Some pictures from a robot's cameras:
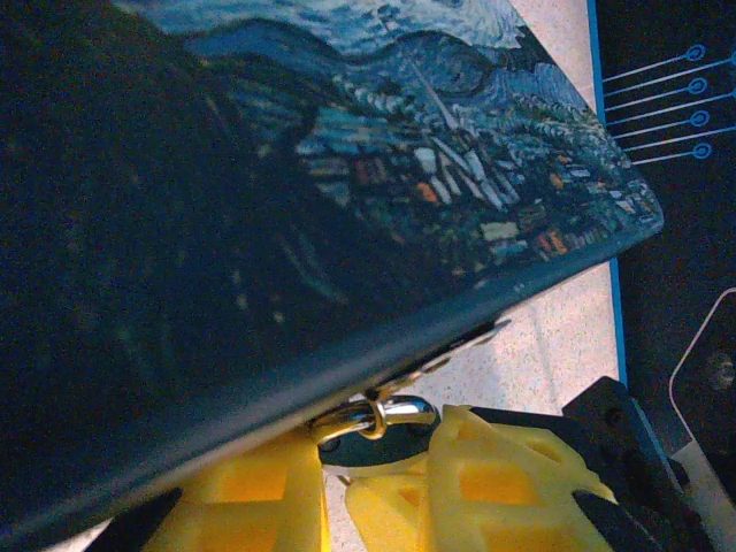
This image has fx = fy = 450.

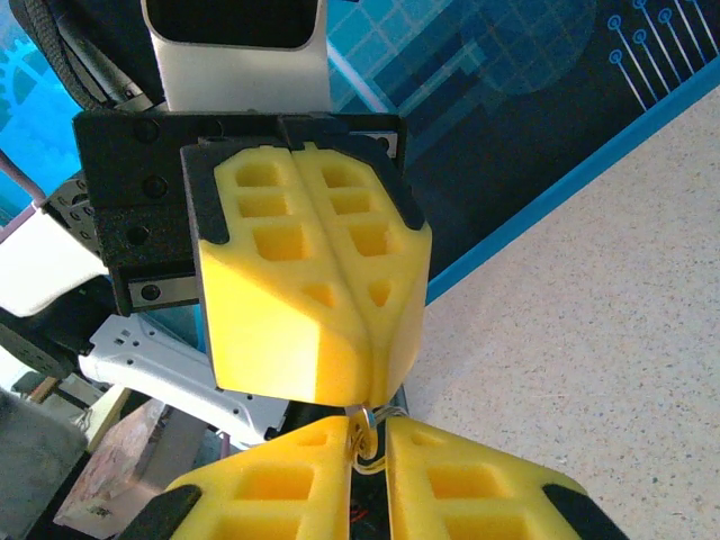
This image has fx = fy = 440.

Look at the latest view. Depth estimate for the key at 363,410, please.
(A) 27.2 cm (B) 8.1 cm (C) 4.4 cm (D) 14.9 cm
B

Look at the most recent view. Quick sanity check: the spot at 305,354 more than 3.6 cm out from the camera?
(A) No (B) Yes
B

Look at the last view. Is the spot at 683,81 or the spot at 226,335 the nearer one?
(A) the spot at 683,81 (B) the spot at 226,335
B

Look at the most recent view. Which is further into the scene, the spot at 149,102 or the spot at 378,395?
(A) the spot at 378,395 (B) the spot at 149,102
B

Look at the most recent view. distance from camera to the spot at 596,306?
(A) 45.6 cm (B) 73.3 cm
A

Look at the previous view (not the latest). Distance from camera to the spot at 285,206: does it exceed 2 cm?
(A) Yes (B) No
A

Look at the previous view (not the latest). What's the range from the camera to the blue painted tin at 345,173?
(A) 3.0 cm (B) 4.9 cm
B

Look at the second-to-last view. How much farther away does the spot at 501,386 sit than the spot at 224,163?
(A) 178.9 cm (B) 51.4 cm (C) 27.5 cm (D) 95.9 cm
C

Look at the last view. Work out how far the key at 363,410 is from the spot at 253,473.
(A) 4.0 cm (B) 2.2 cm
B

